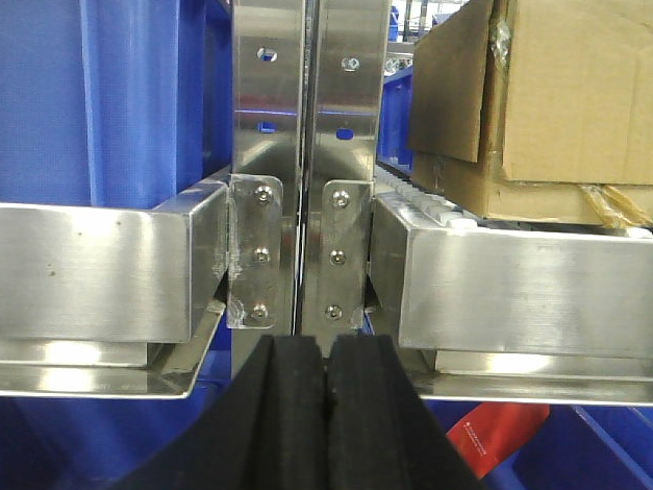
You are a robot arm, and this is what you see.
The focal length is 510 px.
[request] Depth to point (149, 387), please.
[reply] ~27.7 centimeters
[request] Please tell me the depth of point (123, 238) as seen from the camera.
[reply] ~25.0 centimeters
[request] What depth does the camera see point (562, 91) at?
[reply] ~37.9 centimeters
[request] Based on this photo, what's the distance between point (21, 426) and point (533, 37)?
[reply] ~90.5 centimeters
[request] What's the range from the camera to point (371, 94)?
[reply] ~36.2 centimeters
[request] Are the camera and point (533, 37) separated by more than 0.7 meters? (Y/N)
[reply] N
